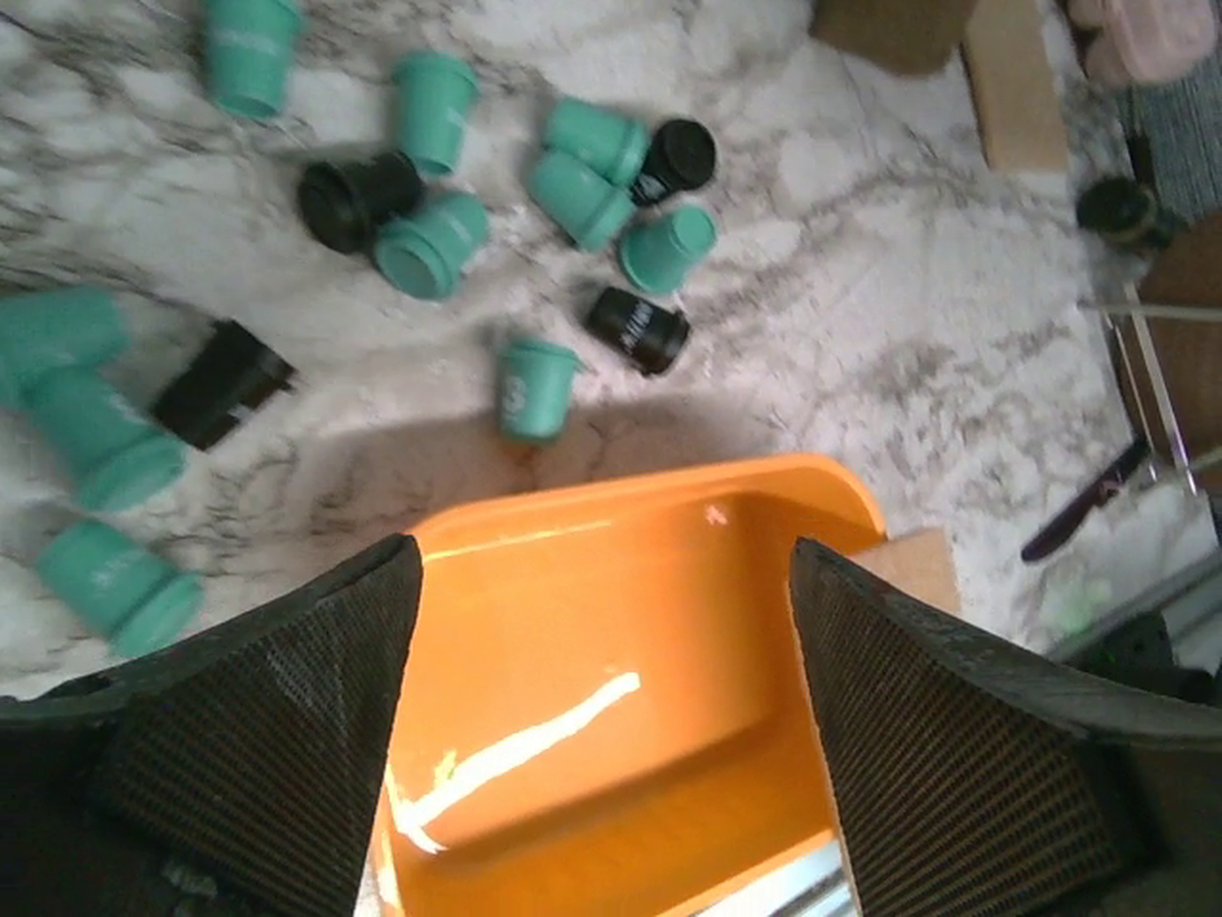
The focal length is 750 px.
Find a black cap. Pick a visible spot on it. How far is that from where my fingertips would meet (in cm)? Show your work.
Where the fingertips would meet: at (579, 551), depth ≈ 15.0 cm
Black cap: at (235, 373), depth ≈ 25.3 cm
Forward = object depth - fingertip depth = 25.3 - 15.0 = 10.3 cm
Right of the fingertips ≈ -12.1 cm
Down from the fingertips ≈ -4.8 cm
Distance = √(forward² + right² + down²) = √(10.3² + (-12.1)² + (-4.8)²) = 16.6 cm
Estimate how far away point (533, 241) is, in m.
0.349
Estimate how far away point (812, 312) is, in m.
0.432
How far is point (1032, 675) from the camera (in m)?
0.080
